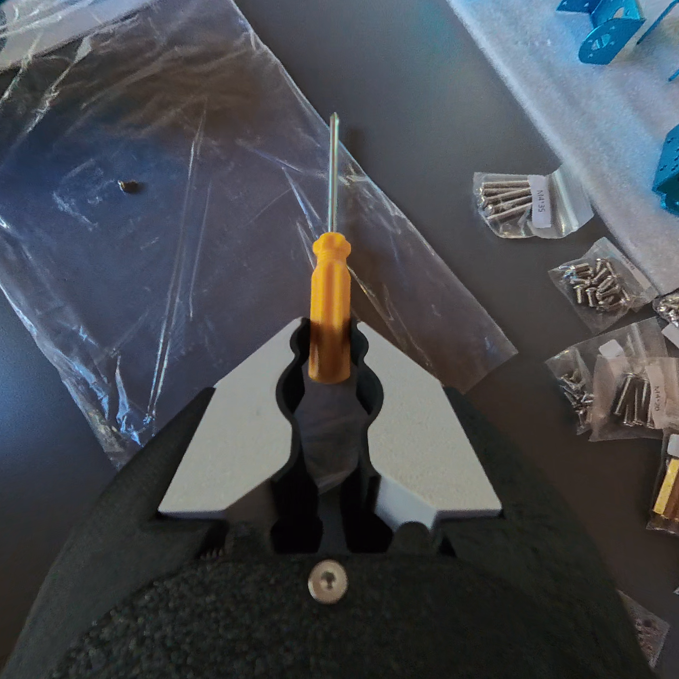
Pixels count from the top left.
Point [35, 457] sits 0.13 m from the camera.
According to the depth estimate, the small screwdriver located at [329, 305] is 0.14 m from the camera.
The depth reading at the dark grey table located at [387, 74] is 0.20 m.
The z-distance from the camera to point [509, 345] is 0.16 m.
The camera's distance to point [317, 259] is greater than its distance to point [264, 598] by 0.11 m.
